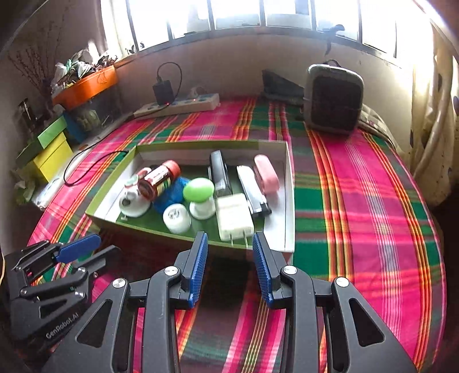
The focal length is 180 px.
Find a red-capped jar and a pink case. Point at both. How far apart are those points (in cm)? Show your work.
Red-capped jar: at (161, 178), depth ≈ 20.1 cm
Pink case: at (265, 174), depth ≈ 19.5 cm
Difference in the image plane ≈ 12.2 cm
Depth difference = 20.1 - 19.5 = 0.6 cm
Total distance = sqrt(difference in the image plane^2 + depth difference^2) = sqrt(12.2^2 + 0.6^2) = 12.2 cm
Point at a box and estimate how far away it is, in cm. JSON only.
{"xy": [190, 154], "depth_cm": 25.8}
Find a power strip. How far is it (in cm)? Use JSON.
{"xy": [204, 102], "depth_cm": 39.8}
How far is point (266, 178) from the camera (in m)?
0.192
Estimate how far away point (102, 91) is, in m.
0.413
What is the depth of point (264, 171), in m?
0.198
